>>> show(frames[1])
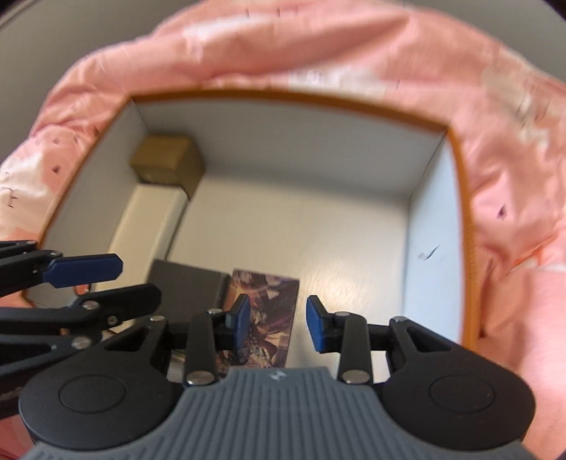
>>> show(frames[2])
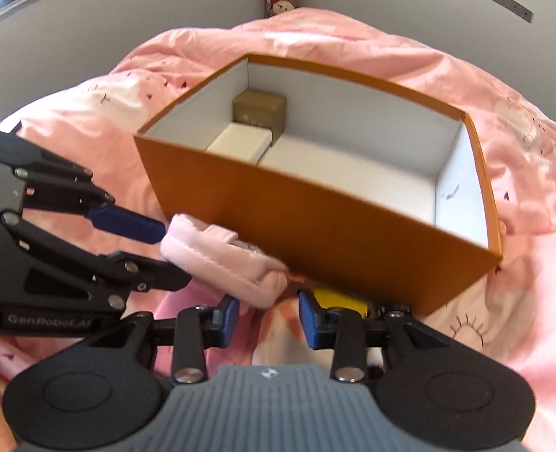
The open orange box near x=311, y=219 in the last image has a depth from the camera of 0.189 meters.
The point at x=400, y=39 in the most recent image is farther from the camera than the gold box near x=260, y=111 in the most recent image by 0.348 meters.
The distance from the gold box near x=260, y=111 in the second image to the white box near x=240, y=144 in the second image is 0.052 meters.
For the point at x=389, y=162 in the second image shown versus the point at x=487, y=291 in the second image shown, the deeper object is the point at x=389, y=162 in the second image shown.
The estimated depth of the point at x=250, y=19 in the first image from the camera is 0.311 meters.
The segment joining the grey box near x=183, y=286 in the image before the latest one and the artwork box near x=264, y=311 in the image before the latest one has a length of 0.070 meters.
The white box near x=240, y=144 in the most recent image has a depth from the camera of 0.322 meters.
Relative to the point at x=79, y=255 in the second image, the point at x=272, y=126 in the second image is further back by 0.248 meters.
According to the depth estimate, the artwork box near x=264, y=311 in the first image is 0.206 meters from the camera.
